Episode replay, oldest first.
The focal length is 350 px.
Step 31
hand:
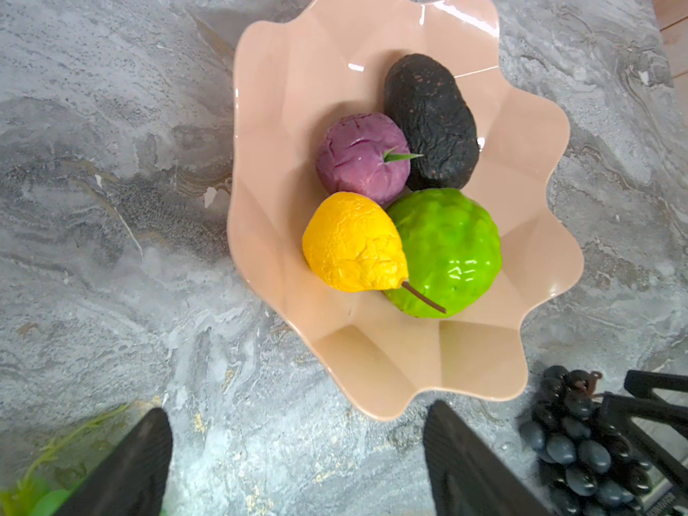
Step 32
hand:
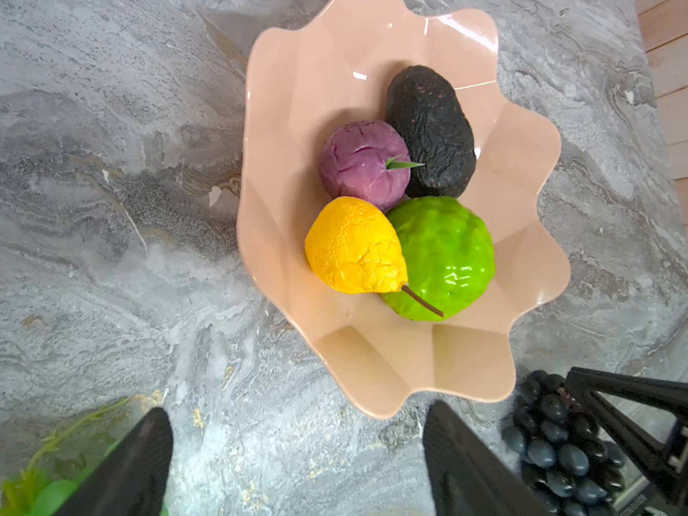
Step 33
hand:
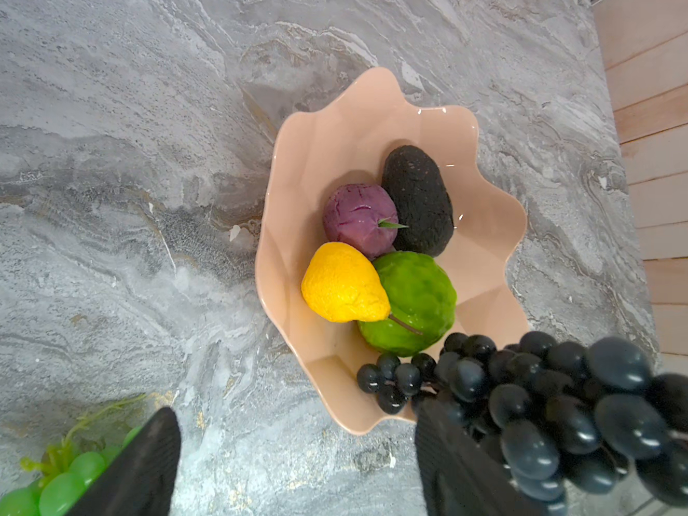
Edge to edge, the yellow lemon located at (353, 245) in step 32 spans 53 millimetres.
